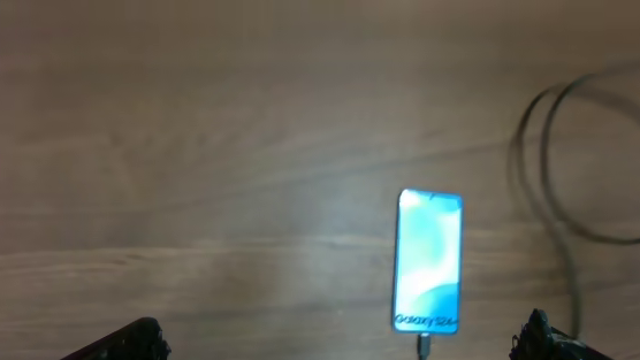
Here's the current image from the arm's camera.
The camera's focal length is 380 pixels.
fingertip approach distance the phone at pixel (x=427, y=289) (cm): 26.7
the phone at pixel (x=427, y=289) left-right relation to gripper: right
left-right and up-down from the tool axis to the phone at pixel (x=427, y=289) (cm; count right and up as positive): (9.0, -19.5)
